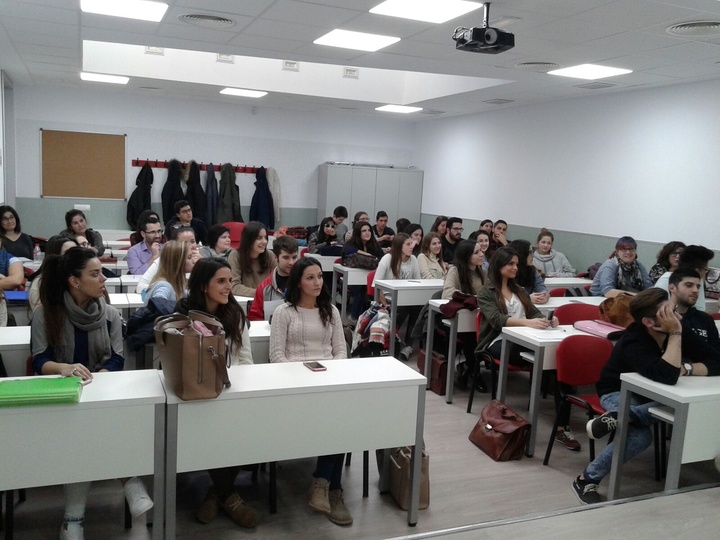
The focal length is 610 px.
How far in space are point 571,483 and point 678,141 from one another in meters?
5.04

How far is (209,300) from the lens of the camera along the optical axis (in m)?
3.18

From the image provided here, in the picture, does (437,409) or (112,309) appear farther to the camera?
(437,409)

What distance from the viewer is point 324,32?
16.9 ft

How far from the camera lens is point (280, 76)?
8.92 metres

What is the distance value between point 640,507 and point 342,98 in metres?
7.84

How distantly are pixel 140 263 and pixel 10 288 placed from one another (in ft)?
3.84

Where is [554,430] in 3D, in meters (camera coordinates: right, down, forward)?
(1.23, 1.01, 3.87)

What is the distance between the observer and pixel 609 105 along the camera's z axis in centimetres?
796

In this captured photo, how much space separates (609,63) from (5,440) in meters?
5.83

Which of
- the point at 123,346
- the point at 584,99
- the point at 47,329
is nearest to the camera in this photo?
the point at 47,329

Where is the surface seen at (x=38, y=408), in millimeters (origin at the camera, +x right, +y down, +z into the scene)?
(-1226, 528, 2338)

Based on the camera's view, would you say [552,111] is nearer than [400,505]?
No

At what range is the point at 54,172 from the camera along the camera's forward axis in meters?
9.88

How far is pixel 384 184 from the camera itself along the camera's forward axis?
11.8 meters

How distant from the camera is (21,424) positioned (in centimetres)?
233

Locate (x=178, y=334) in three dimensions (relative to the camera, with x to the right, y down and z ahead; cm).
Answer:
(-71, 25, 240)

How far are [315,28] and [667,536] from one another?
168 inches

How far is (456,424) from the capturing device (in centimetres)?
450

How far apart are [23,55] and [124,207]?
389 cm

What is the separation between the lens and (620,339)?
3502 mm

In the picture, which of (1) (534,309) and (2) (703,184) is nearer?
(1) (534,309)

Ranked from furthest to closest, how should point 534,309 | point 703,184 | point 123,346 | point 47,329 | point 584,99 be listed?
point 584,99, point 703,184, point 534,309, point 123,346, point 47,329
